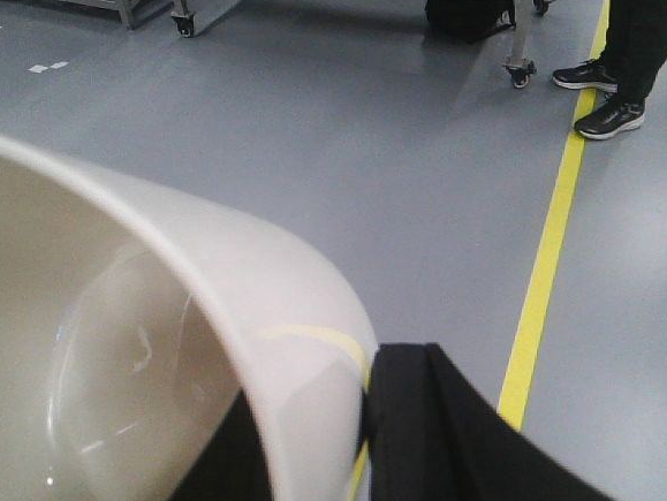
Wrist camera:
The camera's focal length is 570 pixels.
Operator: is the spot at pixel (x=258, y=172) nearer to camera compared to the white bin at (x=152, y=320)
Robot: Nope.
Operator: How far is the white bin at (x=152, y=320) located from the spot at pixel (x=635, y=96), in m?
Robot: 1.902 m.
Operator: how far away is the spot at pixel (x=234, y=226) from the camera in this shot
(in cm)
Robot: 11.9 cm.
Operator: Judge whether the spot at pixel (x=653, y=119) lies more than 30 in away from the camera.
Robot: Yep.
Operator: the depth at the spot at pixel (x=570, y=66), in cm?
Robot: 207.3 cm.
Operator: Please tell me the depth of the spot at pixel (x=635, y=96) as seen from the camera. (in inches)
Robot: 67.8 in.
